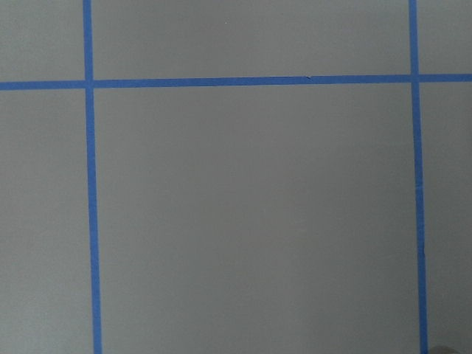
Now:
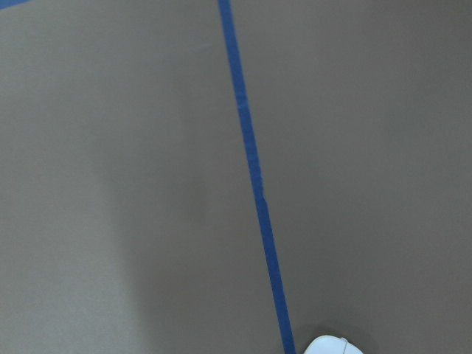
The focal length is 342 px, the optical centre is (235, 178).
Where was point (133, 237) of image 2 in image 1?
[322, 267]
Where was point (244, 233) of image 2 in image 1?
[403, 275]
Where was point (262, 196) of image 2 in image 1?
[420, 251]
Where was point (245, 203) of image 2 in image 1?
[408, 255]
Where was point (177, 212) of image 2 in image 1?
[358, 253]
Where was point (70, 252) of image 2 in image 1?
[268, 273]
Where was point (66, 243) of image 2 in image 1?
[267, 266]
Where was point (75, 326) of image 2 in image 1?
[259, 333]
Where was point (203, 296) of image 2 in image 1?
[365, 318]
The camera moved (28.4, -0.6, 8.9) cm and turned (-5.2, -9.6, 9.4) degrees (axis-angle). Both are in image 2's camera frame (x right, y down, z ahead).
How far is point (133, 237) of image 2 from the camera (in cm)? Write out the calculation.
Match in image 1: (322, 267)
Lens distortion: small
Without the rotation = (322, 267) rotated by (5.2, 9.6, -9.4) degrees = (396, 218)
Parallax in x = 396 - 133 = 263 px
Pixels from centre = 396 - 235 = 161 px
Depth = (focal length × move right - pixels from centre × move ahead) / parallax = (342 × 28.4 - 161 × 8.9) / 263 = (9712.8 - 1432.9) / 263 = 8279.9 / 263 = 31.5 cm
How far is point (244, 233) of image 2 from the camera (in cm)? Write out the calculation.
Match in image 1: (403, 275)
Lens distortion: small
Without the rotation = (403, 275) rotated by (5.2, 9.6, -9.4) degrees = (490, 215)
Parallax in x = 490 - 244 = 246 px
Pixels from centre = 490 - 235 = 255 px
Depth = (focal length × move right - pixels from centre × move ahead) / parallax = (342 × 28.4 - 255 × 8.9) / 246 = (9712.8 - 2269.5) / 246 = 7443.3 / 246 = 30.3 cm
